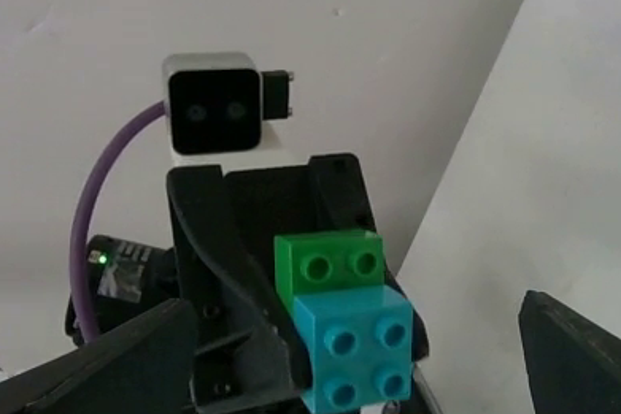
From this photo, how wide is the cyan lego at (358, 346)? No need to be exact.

3 cm.

